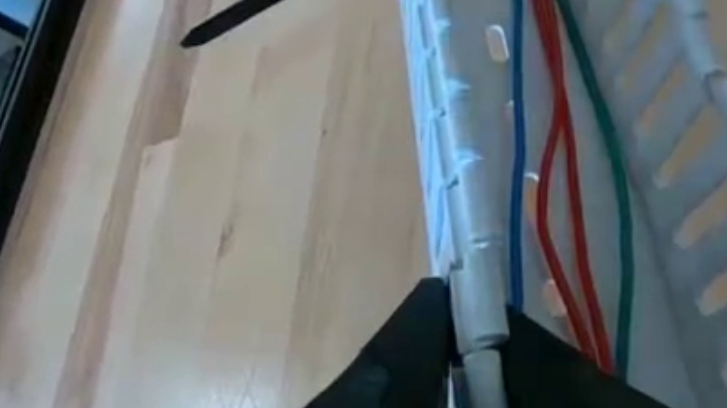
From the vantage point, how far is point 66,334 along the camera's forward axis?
0.305 meters

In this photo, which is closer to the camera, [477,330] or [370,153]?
[477,330]

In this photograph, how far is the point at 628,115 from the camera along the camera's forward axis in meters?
0.159

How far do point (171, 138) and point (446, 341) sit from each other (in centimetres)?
25.8

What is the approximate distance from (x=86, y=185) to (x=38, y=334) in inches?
3.30

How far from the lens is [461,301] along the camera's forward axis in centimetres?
9.2

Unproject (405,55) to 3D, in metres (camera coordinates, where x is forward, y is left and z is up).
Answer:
(0.229, -0.017, 0.058)

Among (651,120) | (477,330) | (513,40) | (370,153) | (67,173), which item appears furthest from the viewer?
(67,173)

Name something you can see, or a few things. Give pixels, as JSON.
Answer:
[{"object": "cables", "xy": [550, 214]}]

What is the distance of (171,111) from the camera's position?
1.037 ft

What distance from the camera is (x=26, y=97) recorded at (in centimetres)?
40.2

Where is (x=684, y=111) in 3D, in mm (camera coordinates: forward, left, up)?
(148, -84, 24)

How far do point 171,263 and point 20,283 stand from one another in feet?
0.437

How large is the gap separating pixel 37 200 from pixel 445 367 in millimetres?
366

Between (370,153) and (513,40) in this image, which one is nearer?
(513,40)

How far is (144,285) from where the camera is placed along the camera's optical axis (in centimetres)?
28.0

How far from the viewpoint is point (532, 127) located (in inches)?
6.57

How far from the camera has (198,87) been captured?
1.011 feet
